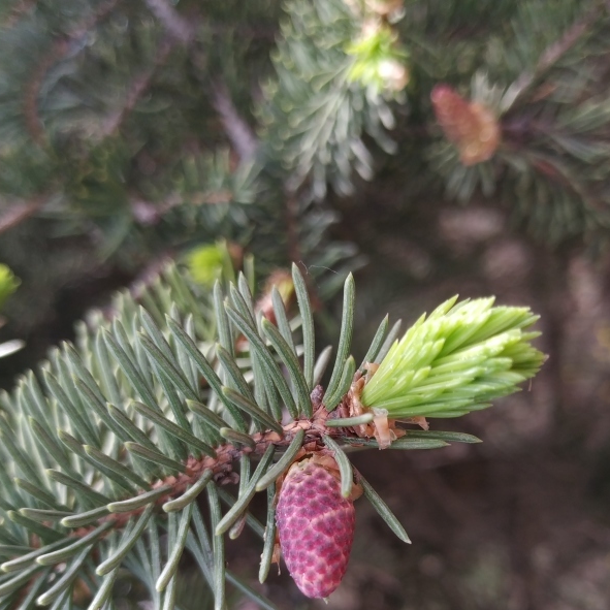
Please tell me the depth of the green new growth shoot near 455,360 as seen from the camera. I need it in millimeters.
That's 119 mm.
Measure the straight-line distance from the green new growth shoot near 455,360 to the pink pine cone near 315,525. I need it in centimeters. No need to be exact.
Straight line: 4 cm.
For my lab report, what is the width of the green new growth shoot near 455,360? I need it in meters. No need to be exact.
0.02 m
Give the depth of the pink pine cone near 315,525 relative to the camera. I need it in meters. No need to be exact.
That's 0.12 m.
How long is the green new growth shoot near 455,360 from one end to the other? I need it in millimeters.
34 mm or so.
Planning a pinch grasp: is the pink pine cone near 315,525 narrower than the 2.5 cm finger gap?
yes
